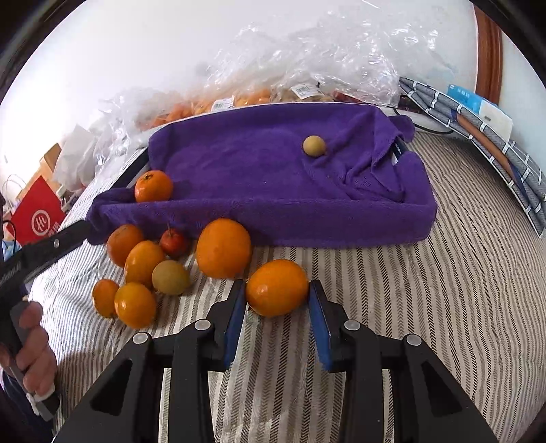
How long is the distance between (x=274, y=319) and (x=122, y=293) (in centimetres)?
10.8

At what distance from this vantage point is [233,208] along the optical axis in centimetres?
13.6

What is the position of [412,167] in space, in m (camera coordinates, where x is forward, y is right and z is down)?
(0.145, 0.114, -0.054)

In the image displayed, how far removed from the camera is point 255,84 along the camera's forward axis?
33.7cm

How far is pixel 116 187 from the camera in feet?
0.68

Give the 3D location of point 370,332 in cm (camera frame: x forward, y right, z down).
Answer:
(7.0, 3.7, 4.0)

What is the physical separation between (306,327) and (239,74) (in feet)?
1.47

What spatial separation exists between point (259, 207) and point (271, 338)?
8.2 cm

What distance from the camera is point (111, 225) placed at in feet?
0.60

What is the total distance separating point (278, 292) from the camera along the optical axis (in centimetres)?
10.3

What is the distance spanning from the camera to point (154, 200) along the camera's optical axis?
0.18m

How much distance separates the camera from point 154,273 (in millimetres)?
129

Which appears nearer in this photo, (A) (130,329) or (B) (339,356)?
(B) (339,356)

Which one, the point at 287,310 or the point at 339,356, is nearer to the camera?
the point at 339,356

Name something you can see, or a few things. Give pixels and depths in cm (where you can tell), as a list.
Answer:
- small red fruit (174, 242): 15.3 cm
- striped bedcover (426, 306): 10.6 cm
- greenish-yellow fruit (170, 277): 12.7 cm
- purple towel (256, 170): 21.2 cm
- orange (277, 288): 10.4 cm
- red bag (37, 214)

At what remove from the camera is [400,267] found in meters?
0.13

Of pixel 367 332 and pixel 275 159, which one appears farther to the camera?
pixel 275 159

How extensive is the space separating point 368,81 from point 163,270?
1.167 ft
